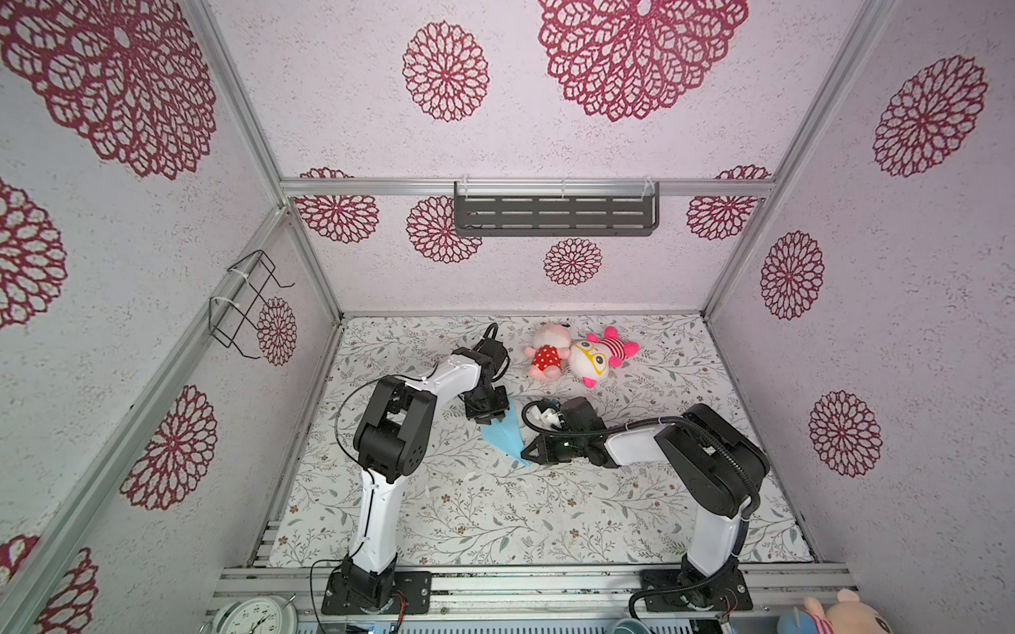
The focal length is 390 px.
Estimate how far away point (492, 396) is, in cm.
87.7
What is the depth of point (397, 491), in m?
0.583
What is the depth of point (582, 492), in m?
0.883
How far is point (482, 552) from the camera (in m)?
0.805
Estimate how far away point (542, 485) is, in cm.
89.5
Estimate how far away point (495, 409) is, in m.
0.905
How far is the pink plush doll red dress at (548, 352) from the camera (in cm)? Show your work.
Real size ≈ 10.6 cm
Edge pixels: (531, 343), (565, 360)
Size in pixels = √((565 − 531)² + (360 − 343)²) = 38 px
Depth = focal length × real size ÷ size in pixels = 390 × 10.6 ÷ 38 = 108.8 cm
